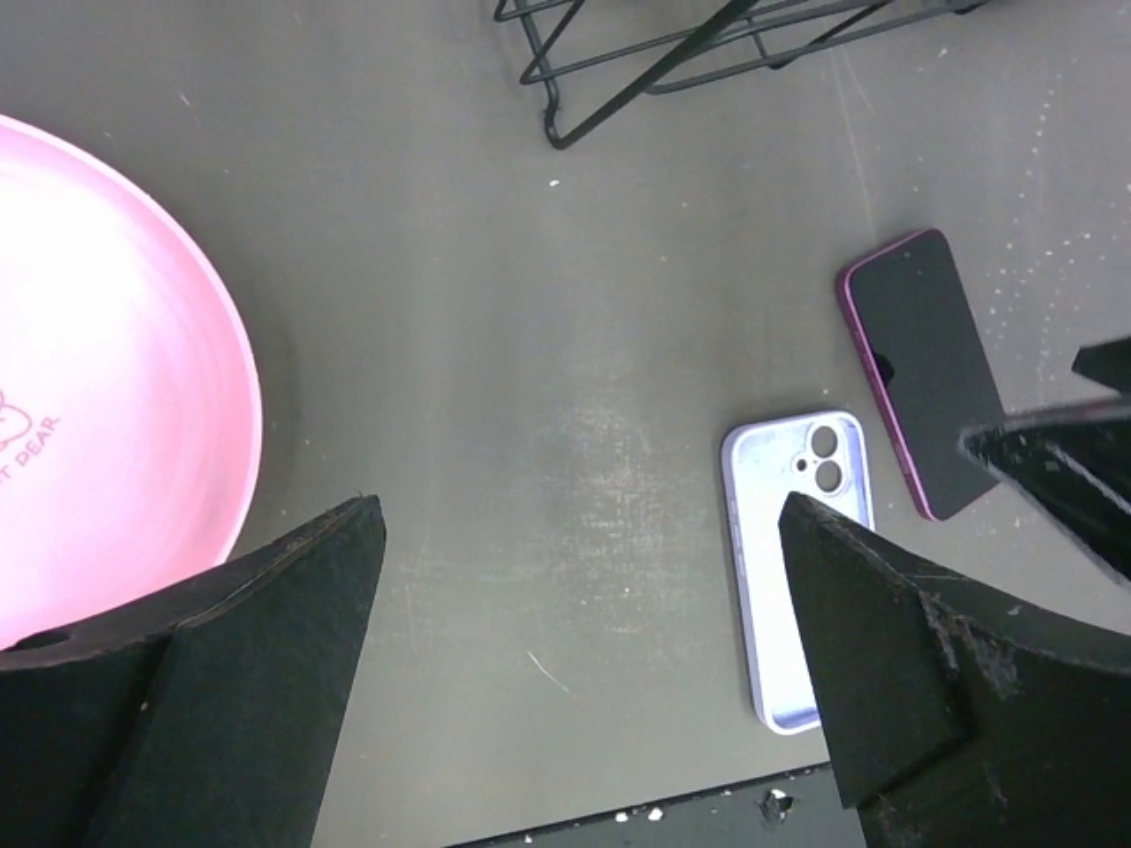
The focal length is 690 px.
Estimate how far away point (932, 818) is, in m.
0.085
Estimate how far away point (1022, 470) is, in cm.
25.1
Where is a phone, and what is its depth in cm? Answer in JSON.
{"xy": [905, 304], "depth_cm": 35.1}
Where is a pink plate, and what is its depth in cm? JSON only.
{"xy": [131, 416], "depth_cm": 24.3}
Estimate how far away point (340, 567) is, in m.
0.124
